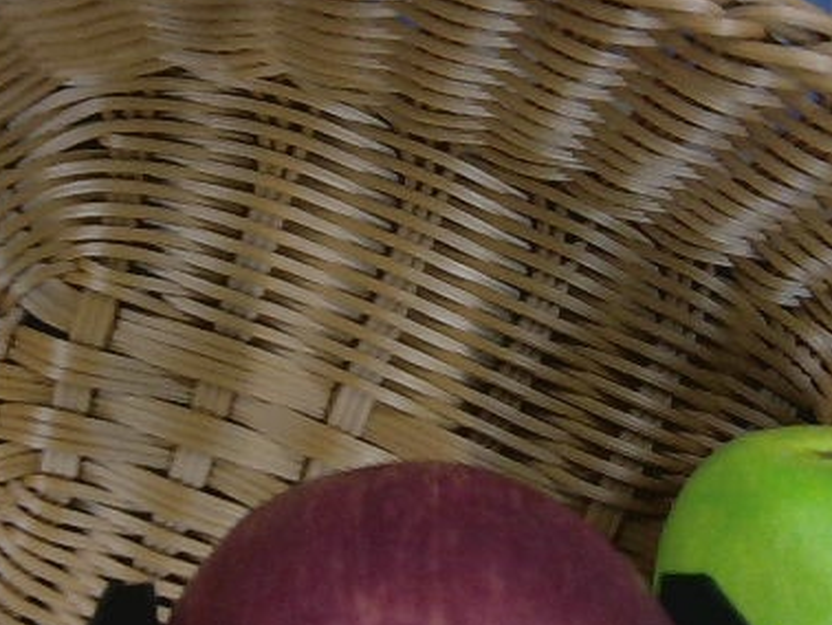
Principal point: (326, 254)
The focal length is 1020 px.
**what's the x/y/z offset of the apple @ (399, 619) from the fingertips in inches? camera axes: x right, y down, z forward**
(-0.1, -0.6, -1.6)

